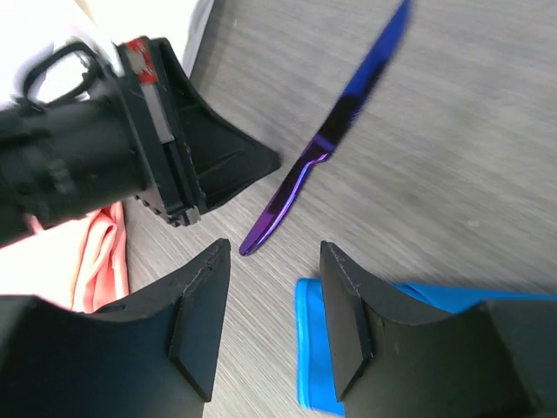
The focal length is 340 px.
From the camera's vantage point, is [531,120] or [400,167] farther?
[400,167]

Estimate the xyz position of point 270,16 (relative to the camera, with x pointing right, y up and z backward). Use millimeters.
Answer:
(-8, 154, -273)

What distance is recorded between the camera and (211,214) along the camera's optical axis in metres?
0.30

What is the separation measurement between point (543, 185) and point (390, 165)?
8.0cm

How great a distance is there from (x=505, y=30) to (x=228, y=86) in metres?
0.20

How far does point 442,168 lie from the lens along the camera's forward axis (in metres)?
0.20

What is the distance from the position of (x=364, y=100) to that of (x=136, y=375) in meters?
0.21

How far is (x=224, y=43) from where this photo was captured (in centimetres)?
29.9

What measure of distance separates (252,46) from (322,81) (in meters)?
0.08

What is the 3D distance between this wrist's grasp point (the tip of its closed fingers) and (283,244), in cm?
11.2

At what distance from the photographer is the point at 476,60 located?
192mm

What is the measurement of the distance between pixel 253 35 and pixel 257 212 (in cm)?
14.8

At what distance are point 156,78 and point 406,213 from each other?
160 millimetres

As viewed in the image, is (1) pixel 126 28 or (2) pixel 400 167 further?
(1) pixel 126 28

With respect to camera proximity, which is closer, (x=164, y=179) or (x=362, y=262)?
(x=164, y=179)

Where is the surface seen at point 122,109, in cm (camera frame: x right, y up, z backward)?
(-7.5, 4.7, -16.1)

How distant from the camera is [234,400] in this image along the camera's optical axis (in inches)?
11.20

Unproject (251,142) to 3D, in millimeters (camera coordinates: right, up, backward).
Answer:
(-19, 45, -231)

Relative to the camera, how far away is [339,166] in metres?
0.24

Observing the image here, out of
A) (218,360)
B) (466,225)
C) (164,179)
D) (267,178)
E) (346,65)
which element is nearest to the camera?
(164,179)

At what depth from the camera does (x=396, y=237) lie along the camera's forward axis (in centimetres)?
21.5

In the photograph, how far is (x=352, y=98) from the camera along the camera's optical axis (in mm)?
233

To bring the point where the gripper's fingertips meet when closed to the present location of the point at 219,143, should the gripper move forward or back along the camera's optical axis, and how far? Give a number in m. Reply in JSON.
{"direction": "forward", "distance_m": 0.065}

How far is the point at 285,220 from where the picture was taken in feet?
0.85

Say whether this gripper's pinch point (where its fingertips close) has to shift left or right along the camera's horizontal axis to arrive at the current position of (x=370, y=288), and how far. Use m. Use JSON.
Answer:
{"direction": "right", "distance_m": 0.027}

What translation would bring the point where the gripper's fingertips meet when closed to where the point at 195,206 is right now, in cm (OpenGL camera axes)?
(-4.3, 1.9, -3.5)

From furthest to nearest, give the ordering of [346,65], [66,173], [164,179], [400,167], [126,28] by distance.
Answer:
[126,28] → [346,65] → [400,167] → [164,179] → [66,173]
